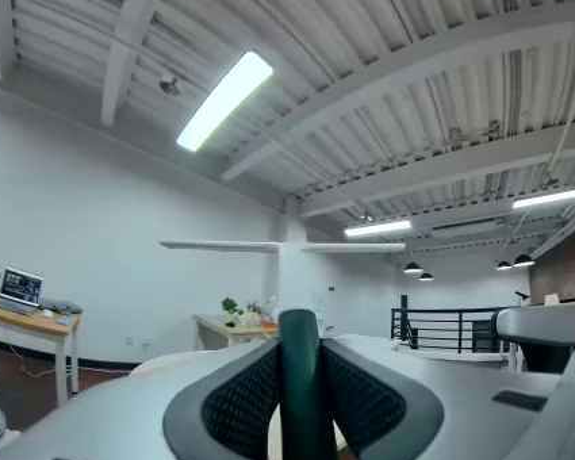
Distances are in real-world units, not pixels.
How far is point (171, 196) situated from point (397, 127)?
2.885 meters

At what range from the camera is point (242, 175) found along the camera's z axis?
3291 mm

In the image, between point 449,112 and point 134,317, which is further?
point 134,317

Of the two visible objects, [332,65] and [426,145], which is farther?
[426,145]

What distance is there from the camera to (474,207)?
125.62 inches

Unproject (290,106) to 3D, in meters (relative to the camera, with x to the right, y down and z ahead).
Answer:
(0.015, -1.313, 1.982)

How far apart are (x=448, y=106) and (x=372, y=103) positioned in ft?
2.644

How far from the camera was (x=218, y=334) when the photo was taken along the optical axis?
2592 mm

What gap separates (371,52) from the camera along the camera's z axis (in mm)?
1292

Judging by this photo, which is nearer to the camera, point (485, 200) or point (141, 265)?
point (141, 265)

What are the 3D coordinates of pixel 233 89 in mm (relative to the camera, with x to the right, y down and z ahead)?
(-371, -937, 1207)

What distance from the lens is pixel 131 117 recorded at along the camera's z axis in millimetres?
2056

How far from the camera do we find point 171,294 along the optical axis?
231.8cm

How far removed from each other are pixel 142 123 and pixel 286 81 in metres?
1.873

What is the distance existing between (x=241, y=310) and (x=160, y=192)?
181.1 cm

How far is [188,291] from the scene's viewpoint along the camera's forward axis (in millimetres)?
2488

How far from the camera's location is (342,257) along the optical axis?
5.268m
